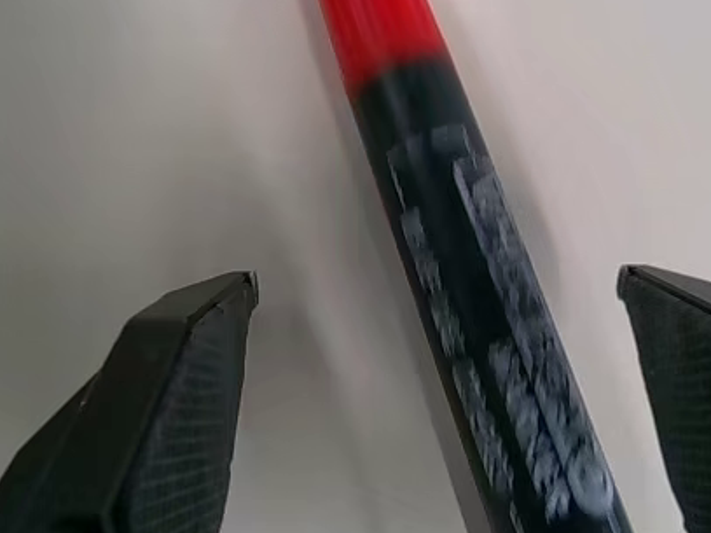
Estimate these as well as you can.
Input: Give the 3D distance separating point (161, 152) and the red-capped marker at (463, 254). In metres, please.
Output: About 0.049 m.
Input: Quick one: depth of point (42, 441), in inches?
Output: About 2.6 in from the camera.
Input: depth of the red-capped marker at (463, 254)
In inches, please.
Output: That's 3.8 in.
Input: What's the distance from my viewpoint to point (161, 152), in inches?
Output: Approximately 4.3 in.
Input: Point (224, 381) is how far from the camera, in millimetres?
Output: About 85 mm.
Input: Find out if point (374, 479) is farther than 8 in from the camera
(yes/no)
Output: no
